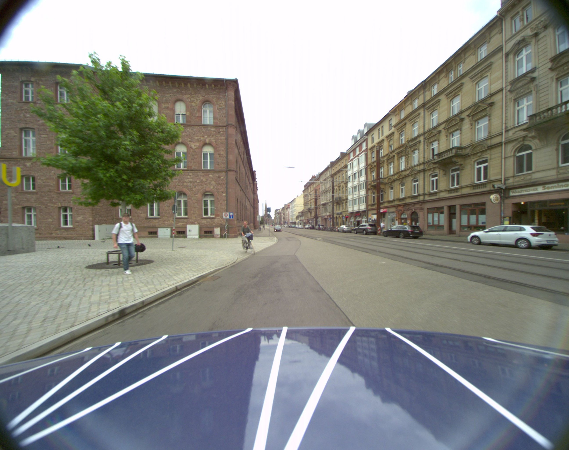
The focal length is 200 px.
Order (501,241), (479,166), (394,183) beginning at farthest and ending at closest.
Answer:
1. (394,183)
2. (479,166)
3. (501,241)

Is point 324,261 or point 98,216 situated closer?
point 324,261

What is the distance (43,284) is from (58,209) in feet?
59.1

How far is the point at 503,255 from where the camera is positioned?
9269 millimetres

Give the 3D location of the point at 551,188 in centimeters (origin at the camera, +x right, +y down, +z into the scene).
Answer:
(1856, -267, 1393)

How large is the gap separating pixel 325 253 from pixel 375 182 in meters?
28.5

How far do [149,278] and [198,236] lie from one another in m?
15.4

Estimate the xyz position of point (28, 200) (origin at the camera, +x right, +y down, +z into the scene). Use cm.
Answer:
(-2198, -229, 1711)

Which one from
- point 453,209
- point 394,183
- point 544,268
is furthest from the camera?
point 394,183

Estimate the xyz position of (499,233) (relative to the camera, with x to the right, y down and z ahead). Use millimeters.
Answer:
(13946, 385, 13045)

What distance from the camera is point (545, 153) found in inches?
559

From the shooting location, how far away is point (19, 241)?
1021 cm

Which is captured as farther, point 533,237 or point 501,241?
point 501,241

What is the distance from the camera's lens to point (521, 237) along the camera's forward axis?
1191 centimetres

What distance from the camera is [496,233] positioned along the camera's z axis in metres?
13.2

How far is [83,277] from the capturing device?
6216 mm

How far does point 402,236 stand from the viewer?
69.9 feet

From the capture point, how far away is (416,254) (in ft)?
32.7

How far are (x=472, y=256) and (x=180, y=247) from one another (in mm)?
17572

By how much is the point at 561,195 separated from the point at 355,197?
29782 millimetres

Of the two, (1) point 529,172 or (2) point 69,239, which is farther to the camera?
(2) point 69,239

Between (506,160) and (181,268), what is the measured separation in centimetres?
2493

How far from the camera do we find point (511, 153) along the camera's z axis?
53.1 ft
